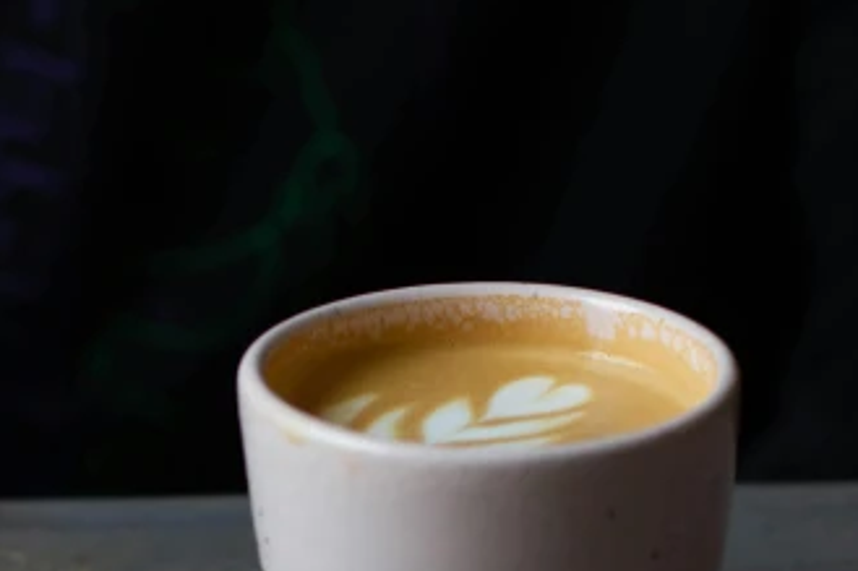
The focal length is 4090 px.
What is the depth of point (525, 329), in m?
0.791
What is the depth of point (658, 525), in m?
0.717
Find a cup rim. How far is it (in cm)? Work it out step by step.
Position in the image: (481, 452)
Opposite edges: (241, 379), (736, 384)
Apparent size = sqrt((736 - 241)^2 + (384 - 379)^2) = 495 px
Actual size: about 8.7 cm
Depth = focal length * actual size / apparent size = 4090 * 8.7 / 495 = 71.9 cm
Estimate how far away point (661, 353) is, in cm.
77.1
